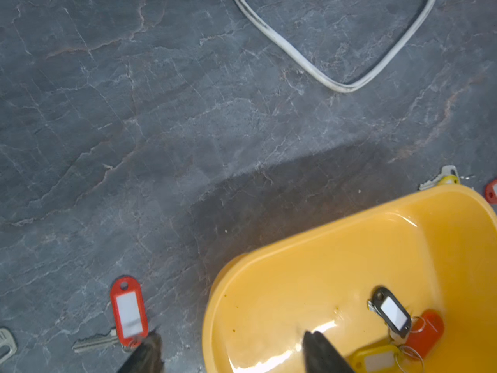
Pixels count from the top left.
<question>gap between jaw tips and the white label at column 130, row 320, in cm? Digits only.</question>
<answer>13.5</answer>
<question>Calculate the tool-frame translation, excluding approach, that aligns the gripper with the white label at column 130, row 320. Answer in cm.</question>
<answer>left: 7.8; down: 8.1</answer>
